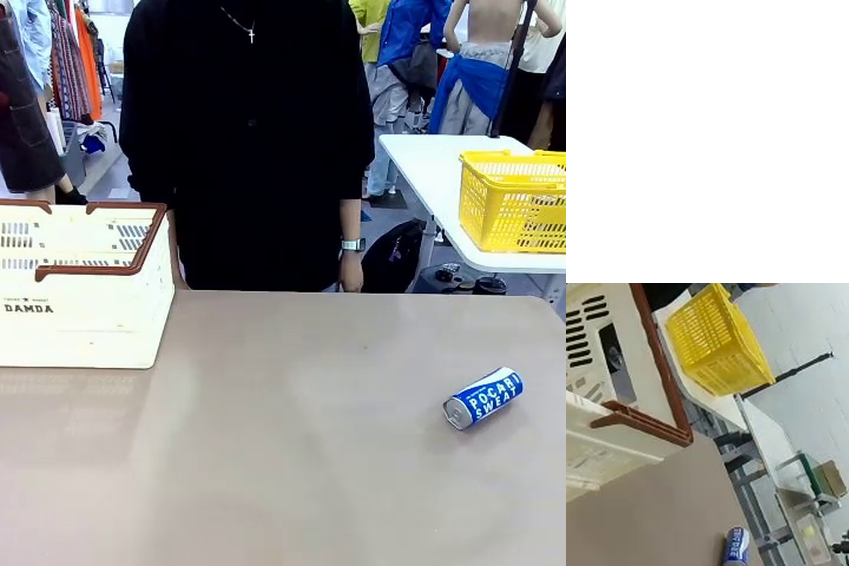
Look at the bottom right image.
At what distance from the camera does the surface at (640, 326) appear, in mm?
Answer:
537 millimetres
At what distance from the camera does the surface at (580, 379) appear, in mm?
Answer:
574 millimetres
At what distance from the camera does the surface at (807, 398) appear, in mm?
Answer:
4283 millimetres
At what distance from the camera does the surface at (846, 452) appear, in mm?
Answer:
4152 millimetres
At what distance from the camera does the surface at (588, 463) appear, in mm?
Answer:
450 millimetres
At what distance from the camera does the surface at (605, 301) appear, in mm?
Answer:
568 millimetres
